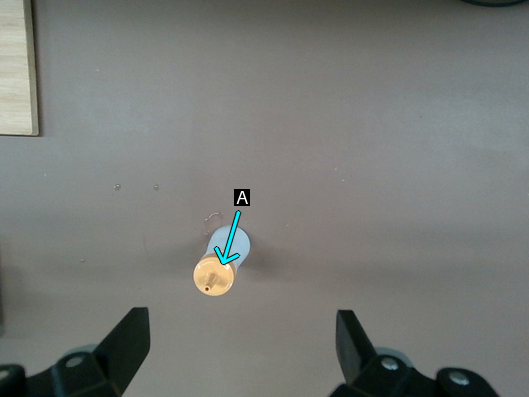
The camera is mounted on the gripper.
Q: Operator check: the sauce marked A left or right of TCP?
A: left
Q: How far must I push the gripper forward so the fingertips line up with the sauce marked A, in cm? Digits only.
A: 24.5
